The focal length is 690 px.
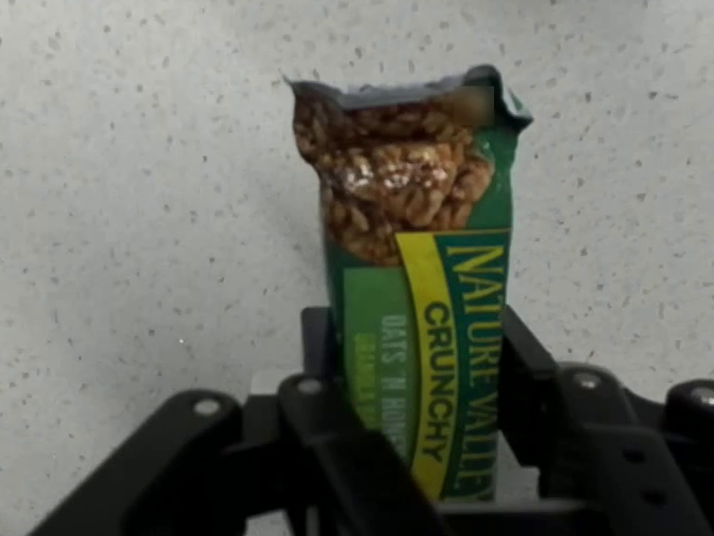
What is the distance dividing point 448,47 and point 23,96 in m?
0.15

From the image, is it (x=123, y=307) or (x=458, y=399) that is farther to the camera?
(x=123, y=307)

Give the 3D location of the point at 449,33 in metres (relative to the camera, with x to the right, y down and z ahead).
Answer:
(0.029, -0.076, 0.230)

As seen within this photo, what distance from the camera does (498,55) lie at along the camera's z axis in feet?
0.76

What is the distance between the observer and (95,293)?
10.04 inches

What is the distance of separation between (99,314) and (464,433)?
16.5 centimetres

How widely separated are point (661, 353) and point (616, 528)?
195mm

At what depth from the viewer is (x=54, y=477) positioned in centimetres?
27.9

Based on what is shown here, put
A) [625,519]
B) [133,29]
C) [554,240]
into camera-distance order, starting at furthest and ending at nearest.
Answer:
[554,240] > [133,29] > [625,519]

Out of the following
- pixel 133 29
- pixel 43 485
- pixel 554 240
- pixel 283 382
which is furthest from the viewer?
pixel 43 485

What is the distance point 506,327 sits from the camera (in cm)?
15.3

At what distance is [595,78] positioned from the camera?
23.5 centimetres

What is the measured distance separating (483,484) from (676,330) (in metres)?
0.14

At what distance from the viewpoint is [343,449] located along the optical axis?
0.10 meters

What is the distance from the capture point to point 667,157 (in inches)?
9.57

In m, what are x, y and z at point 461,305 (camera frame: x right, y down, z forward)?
(0.020, 0.008, 0.140)

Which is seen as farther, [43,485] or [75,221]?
[43,485]

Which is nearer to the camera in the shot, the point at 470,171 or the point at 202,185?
the point at 470,171

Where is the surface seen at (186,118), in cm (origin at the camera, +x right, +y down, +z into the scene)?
(-6.0, -5.2, 23.6)

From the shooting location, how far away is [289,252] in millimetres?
251

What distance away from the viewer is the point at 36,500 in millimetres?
282

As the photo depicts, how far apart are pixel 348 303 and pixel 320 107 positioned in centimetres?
3.9

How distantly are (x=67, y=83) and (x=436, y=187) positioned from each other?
0.519ft
